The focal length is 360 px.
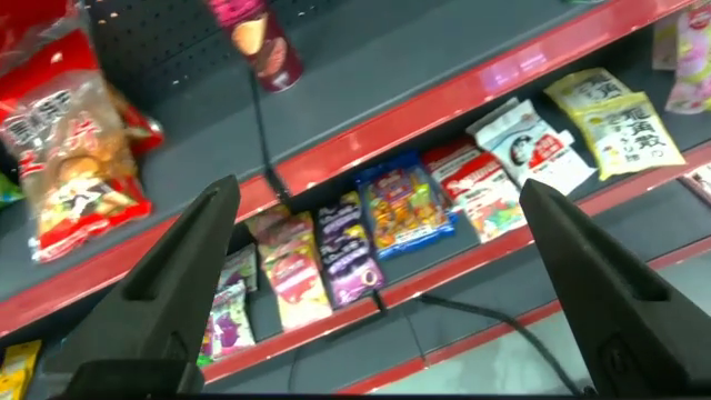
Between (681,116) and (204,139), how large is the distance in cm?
88.7

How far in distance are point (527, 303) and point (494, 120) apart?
51.8cm

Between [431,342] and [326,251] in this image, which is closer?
[326,251]

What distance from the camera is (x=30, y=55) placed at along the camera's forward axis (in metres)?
0.486

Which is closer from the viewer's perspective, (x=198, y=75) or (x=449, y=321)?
(x=198, y=75)

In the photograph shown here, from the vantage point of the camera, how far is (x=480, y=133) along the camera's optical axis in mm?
776

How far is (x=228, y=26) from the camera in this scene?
435 mm

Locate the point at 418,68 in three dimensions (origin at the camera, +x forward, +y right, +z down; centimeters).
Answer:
(41.6, 7.4, -15.9)

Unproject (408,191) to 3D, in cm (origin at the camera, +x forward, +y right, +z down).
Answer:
(79.8, 11.9, -3.5)

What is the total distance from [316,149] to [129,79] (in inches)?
15.86

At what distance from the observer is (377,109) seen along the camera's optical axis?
40.3 centimetres

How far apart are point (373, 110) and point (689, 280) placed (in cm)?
111.7

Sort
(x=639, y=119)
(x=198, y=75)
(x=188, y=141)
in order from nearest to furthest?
(x=188, y=141) < (x=198, y=75) < (x=639, y=119)

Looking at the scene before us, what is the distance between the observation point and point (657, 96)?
0.758 metres

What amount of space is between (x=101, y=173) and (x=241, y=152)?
173mm

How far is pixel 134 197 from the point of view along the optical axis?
18.14 inches

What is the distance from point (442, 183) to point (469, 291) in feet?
1.388

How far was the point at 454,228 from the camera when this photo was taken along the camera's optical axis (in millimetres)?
746

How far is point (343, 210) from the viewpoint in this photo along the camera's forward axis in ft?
2.798

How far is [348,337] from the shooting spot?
1.108 metres

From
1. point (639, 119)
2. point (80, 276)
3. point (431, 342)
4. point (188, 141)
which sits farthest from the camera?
point (431, 342)

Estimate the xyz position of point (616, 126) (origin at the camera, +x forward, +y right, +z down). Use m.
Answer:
(0.728, 0.524, -0.164)

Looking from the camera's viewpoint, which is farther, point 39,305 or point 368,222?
point 368,222
